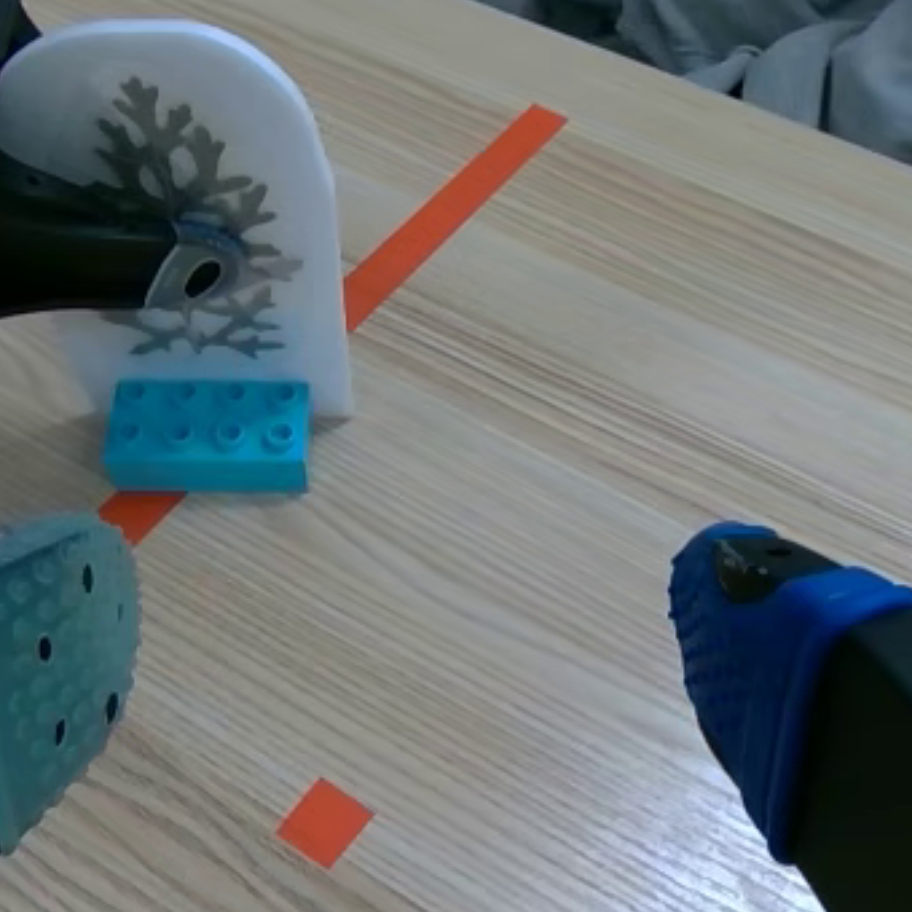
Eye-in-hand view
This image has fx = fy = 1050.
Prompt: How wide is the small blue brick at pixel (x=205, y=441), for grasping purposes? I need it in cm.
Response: Roughly 3.8 cm.

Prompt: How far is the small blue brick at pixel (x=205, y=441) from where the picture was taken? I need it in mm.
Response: The camera is 341 mm from the small blue brick at pixel (x=205, y=441).

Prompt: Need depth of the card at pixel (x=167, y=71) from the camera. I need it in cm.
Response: The card at pixel (x=167, y=71) sits about 25.6 cm away.

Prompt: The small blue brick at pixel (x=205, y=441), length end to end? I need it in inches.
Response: Somewhere around 2.6 in.

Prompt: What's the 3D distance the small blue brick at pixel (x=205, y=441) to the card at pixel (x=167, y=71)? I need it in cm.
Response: About 12.0 cm apart.

